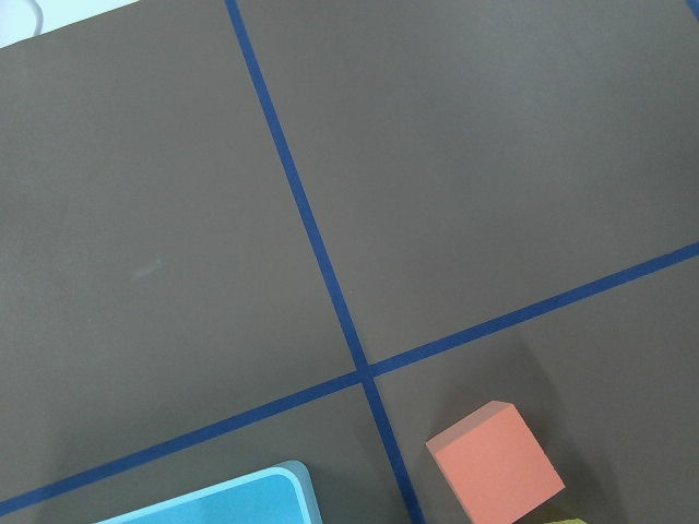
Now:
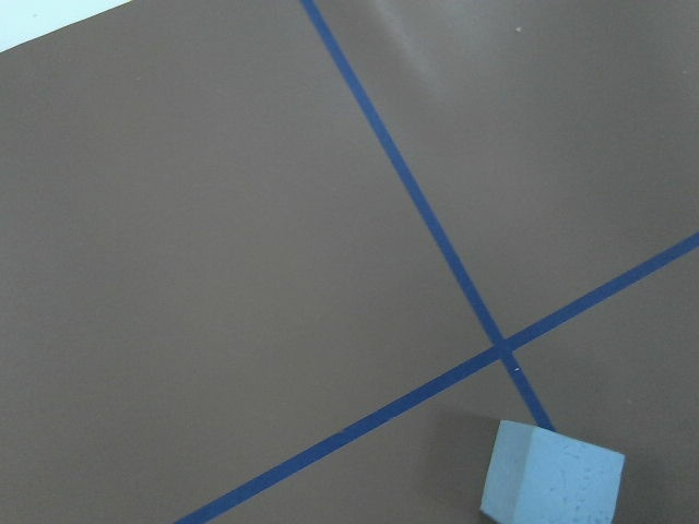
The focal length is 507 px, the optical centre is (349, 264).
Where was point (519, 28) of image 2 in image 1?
out of view
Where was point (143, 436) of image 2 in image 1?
[485, 241]
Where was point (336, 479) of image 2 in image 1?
[650, 296]
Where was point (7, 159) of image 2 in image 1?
[369, 14]
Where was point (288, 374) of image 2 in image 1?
[608, 208]
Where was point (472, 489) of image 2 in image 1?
out of view
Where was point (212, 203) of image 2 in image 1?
[541, 63]
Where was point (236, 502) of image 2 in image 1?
[563, 303]
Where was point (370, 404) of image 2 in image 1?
[680, 240]
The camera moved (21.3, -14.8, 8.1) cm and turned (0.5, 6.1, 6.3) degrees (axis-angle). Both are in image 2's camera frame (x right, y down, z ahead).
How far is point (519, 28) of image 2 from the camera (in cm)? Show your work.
Match in image 1: out of view, so can't triangulate
Depth ≈ 45.1 cm
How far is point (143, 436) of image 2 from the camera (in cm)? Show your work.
Match in image 1: (485, 241)
Lens distortion: small
Without the rotation = (485, 241) rotated by (-0.5, -6.1, -6.3) degrees = (426, 234)
Parallax in x = 426 − 143 = 283 px
Pixels from centre = 426 − 349 = 77 px
Depth = (focal length × move right − pixels from centre × move ahead) / parallax = (507 × 21.3 − 77 × 8.1) / 283 = (10799.1 − 623.7) / 283 = 10175.4 / 283 = 36.0 cm
